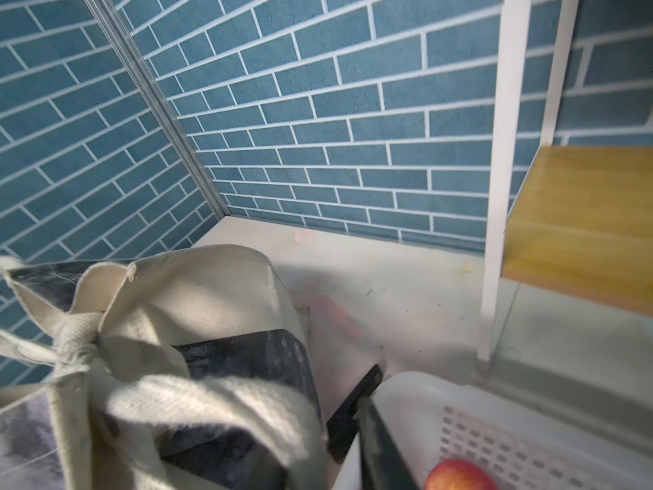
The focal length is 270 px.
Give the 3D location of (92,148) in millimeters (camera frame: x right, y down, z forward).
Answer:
(-508, -195, 599)

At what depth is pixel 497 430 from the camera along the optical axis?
205 mm

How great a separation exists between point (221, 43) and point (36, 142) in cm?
40.0

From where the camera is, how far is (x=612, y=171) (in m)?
0.272

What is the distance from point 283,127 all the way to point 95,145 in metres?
0.425

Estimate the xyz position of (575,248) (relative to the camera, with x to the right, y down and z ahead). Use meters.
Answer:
(0.194, 0.003, 0.217)

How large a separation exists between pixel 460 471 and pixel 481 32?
40.2 centimetres

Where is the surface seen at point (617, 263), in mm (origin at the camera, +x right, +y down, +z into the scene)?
(207, 12, 198)

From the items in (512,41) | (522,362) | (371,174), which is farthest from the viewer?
(371,174)

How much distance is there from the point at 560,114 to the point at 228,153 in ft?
2.054

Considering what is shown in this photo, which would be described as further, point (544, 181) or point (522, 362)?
point (522, 362)

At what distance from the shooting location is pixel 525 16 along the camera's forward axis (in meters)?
0.134

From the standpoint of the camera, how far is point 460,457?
24.0 cm

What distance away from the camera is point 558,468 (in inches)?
7.45

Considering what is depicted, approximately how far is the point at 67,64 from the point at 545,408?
0.929m

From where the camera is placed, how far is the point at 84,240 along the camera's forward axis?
604 mm

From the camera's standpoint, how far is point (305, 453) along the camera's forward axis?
0.067 metres

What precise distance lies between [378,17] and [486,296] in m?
0.333

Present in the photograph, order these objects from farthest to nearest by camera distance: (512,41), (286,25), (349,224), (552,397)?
(349,224), (286,25), (552,397), (512,41)

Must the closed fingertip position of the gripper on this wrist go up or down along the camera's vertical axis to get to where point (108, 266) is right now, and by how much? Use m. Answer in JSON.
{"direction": "up", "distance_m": 0.042}

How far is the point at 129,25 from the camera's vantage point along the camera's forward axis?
593 millimetres

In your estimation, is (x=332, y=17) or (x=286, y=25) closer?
(x=332, y=17)

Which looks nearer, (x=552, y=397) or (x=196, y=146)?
(x=552, y=397)

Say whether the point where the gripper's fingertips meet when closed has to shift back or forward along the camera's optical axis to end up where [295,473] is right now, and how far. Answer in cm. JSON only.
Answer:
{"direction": "back", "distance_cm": 2.9}

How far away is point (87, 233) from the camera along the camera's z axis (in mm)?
606

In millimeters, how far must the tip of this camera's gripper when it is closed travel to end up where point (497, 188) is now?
173

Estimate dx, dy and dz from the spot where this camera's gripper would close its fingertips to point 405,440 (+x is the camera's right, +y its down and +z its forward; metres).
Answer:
(0.073, 0.112, 0.152)
